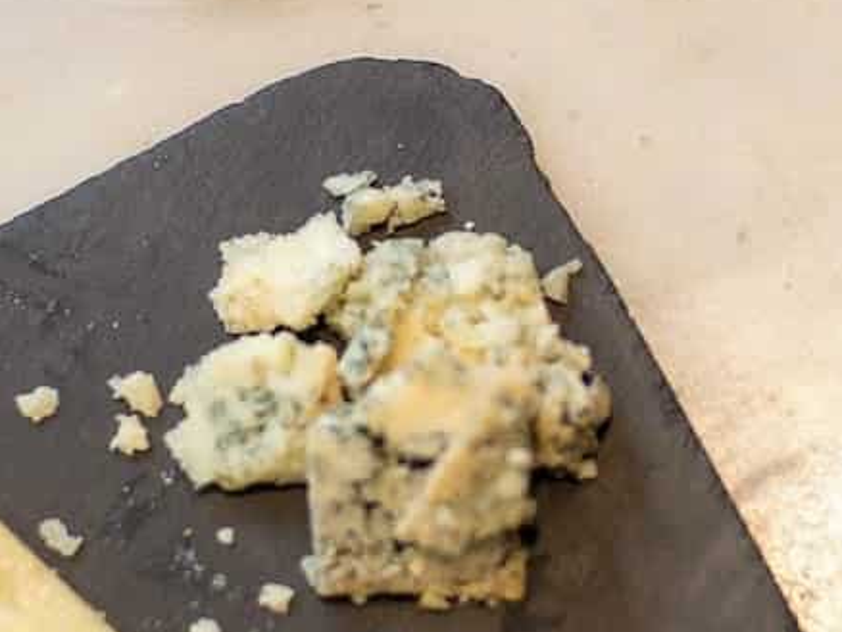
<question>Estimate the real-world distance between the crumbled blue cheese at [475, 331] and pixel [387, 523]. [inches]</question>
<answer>Approx. 1.1 inches.</answer>
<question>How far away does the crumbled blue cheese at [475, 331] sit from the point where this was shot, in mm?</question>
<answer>Approx. 614 millimeters.</answer>
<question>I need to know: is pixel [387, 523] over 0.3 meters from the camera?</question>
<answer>Yep.</answer>
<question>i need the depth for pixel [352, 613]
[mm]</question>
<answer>Approx. 615 millimeters.</answer>
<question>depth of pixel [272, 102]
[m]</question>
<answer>Approx. 0.641 meters.</answer>
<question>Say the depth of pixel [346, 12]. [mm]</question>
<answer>Approx. 650 millimeters.</answer>
